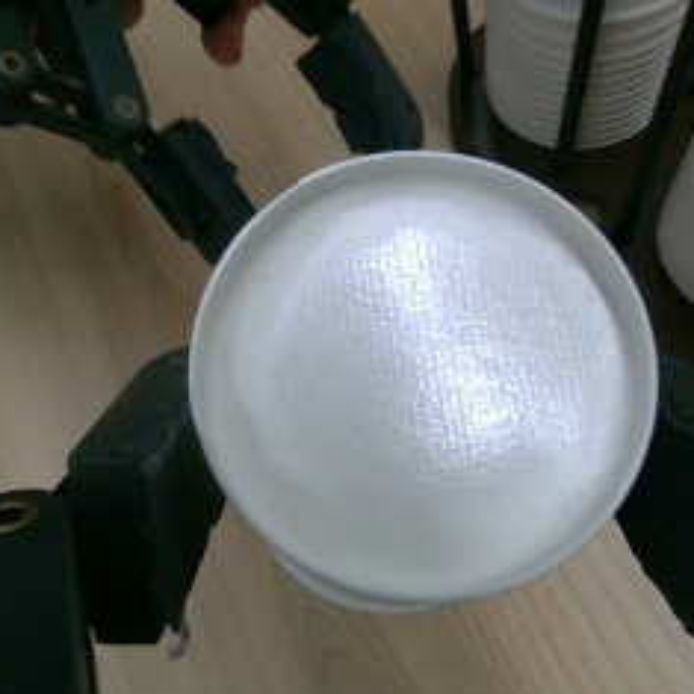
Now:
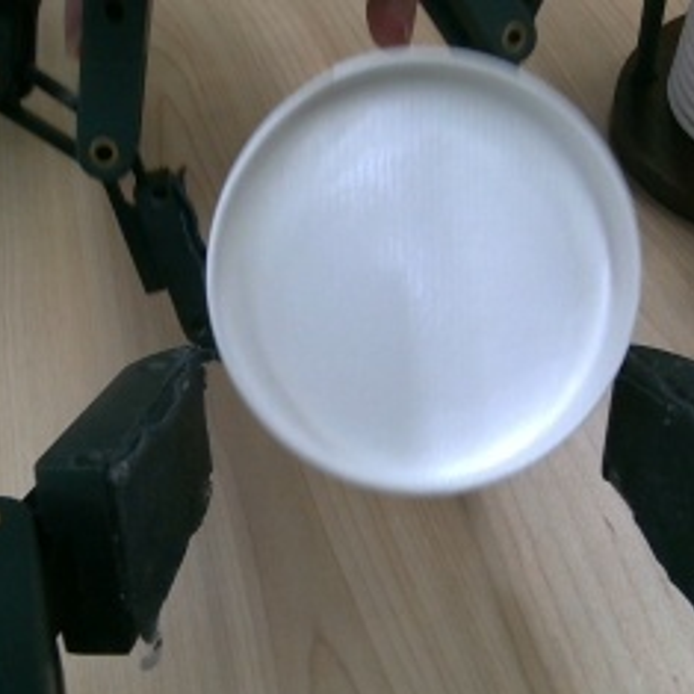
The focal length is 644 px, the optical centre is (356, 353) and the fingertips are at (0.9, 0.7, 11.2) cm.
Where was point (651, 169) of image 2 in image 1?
[478, 148]
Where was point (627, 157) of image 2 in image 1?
[461, 140]
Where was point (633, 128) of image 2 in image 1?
[463, 115]
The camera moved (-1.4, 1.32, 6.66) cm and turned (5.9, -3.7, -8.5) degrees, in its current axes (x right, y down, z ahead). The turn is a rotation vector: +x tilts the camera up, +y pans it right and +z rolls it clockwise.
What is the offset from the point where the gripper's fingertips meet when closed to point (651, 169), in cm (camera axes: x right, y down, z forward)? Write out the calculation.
In image 1: (478, 148)
Lens distortion: small
Corrected for the turn = (478, 148) rotated by (-5.9, 3.7, 8.5) degrees = (542, 239)
Shift in x = 542 - 651 = -109 px
Pixels from centre = 542 - 356 = 186 px
Depth = (focal length · move right - pixels from centre · move ahead) / shift = (644 · (-1.4) - 186 · 6.66) / (-109) = (-901.6 - 1238.76) / (-109) = -2140.36 / (-109) = 19.6 cm
Right of the camera = (x - centre x) · depth / focal length = (651 - 356) · 19.6 / 644 = 9.0 cm
Down from the camera = (y - centre y) · depth / focal length = (169 - 353) · 19.6 / 644 = -5.6 cm
Offset = (right, down, depth) - fingertips = (9.0, -5.6, 19.6) - (0.9, 0.7, 11.2) = (8.1, -6.3, 8.4) cm
Is that point where the fingertips would close? no
